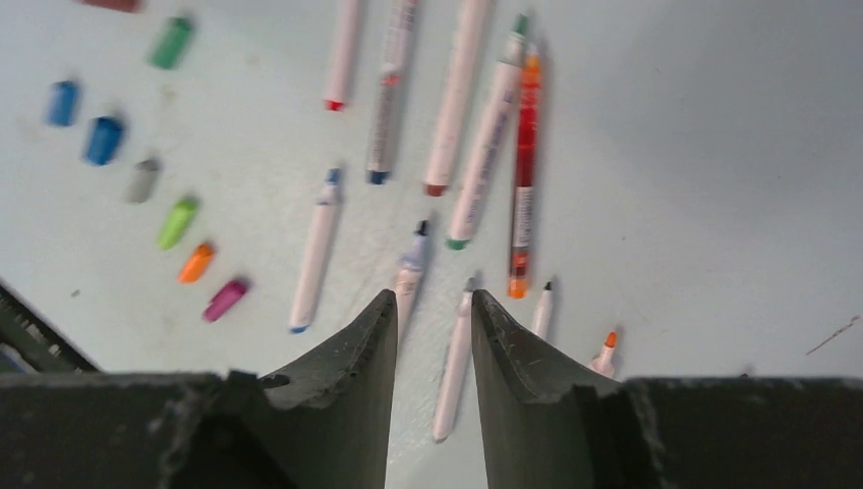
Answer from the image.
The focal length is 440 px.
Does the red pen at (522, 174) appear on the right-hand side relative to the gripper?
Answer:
Yes.
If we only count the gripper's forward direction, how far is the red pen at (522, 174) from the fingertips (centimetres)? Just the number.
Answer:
7.6
